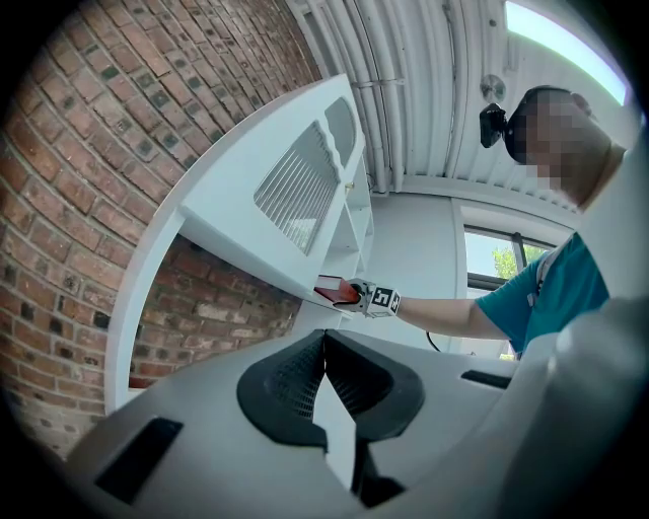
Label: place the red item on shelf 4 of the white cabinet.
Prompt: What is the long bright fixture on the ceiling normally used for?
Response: Lighting the room.

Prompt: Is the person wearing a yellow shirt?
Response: No, it's teal.

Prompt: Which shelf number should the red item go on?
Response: The red item should go on shelf 4.

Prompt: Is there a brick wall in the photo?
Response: Yes, there is a brick wall on the left side.

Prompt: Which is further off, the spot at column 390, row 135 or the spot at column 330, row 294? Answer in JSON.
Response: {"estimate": "spot at column 390, row 135"}

